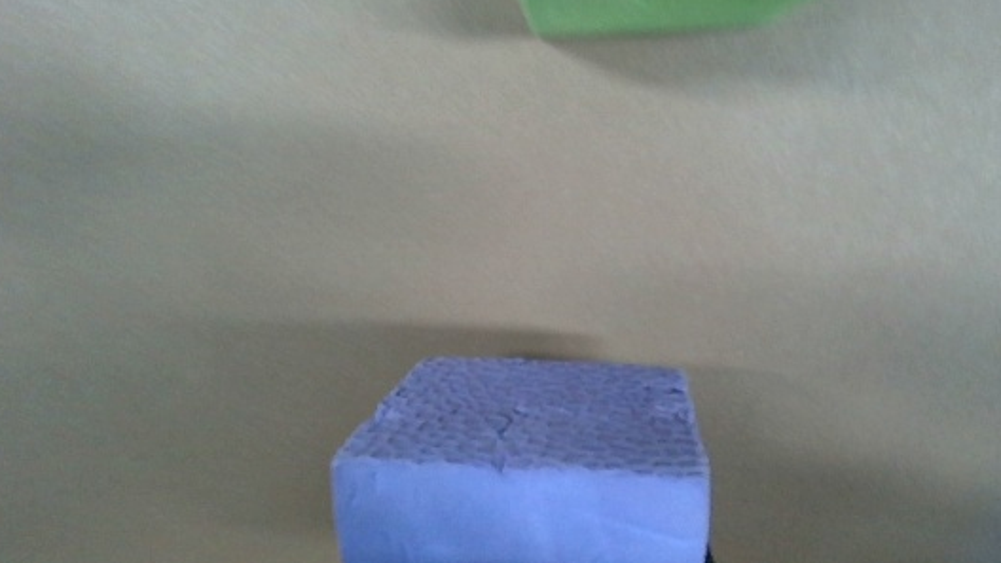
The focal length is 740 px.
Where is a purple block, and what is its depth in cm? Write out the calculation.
Pixel: (524, 501)
Edge pixels: (342, 549), (704, 549)
Size in pixels = 704 - 342 = 362 px
Real size ≈ 5.6 cm
Distance = focal length * real size / size in pixels = 740 * 5.6 / 362 = 11.4 cm
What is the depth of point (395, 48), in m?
0.189
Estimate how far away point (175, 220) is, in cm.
19.6
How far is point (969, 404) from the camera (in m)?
0.213
